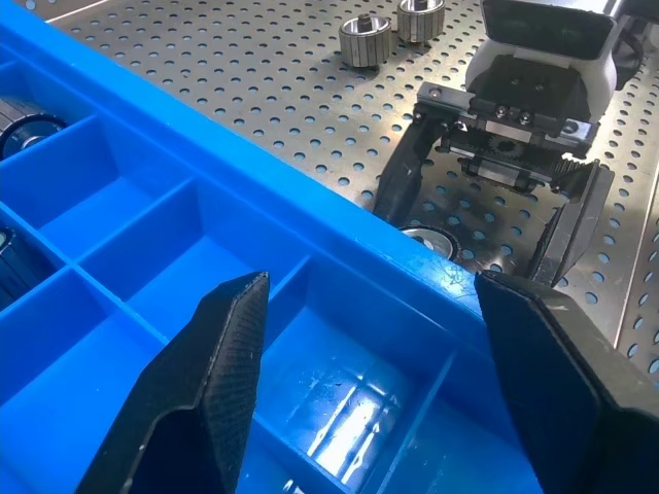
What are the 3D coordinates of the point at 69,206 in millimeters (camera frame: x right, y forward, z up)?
(-115, 176, 20)

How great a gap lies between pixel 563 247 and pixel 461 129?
72 mm

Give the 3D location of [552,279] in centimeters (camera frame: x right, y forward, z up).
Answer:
(8.5, 15.2, -1.1)

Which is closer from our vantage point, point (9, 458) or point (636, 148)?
point (9, 458)

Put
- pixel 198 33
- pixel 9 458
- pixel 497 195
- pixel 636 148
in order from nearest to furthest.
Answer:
pixel 9 458
pixel 497 195
pixel 636 148
pixel 198 33

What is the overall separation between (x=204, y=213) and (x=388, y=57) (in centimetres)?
19.4

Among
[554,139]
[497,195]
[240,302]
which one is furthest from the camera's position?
[497,195]

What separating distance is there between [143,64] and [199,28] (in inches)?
2.32

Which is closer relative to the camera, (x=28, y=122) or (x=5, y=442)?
(x=5, y=442)

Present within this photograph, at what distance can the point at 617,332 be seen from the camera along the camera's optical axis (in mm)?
174

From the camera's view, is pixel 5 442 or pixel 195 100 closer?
pixel 5 442

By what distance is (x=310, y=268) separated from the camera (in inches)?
5.47

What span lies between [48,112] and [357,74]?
0.190 metres

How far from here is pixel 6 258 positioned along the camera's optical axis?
135 mm

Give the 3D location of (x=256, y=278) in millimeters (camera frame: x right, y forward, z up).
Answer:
(-17, 94, -6)

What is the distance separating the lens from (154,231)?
0.482 ft

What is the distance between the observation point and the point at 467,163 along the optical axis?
0.201m

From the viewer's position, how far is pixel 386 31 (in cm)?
26.5

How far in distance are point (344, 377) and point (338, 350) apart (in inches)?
0.40

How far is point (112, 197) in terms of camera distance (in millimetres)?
183

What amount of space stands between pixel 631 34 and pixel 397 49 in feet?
0.582

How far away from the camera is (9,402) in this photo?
0.430 feet

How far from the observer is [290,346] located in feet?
0.495
